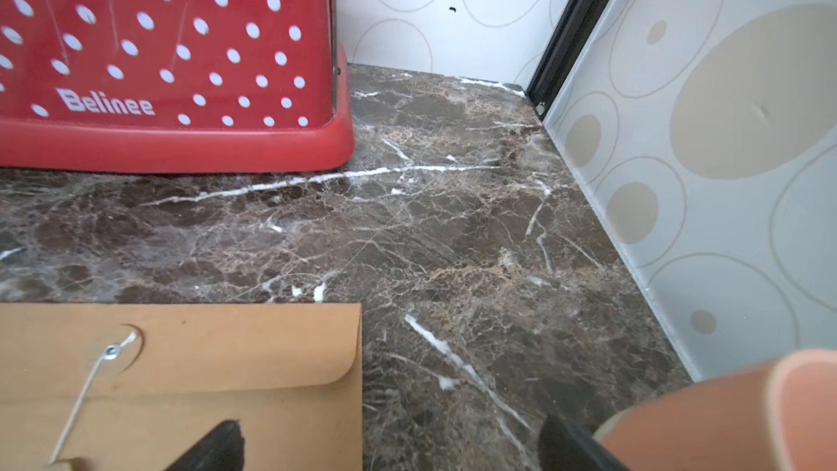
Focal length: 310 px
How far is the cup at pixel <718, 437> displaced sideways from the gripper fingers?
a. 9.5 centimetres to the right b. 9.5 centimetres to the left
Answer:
a
